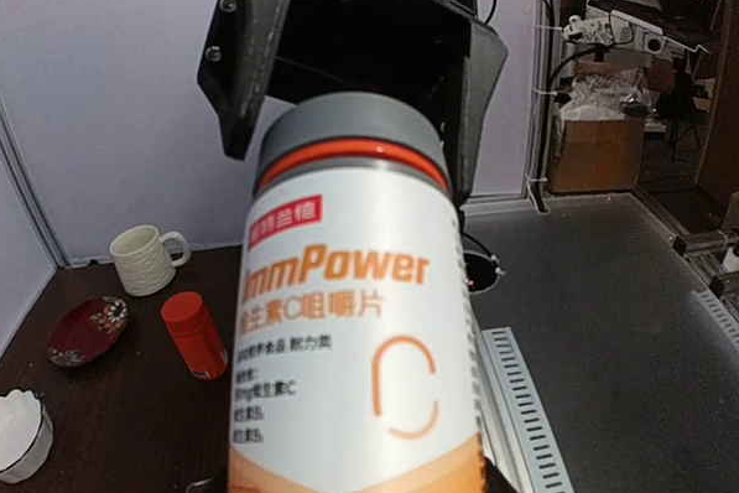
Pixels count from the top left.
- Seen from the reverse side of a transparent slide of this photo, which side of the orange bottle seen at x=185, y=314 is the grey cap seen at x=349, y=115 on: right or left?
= left
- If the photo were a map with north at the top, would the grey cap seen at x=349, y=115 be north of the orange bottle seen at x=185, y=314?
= yes
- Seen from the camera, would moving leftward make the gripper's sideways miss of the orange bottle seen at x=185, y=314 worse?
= no
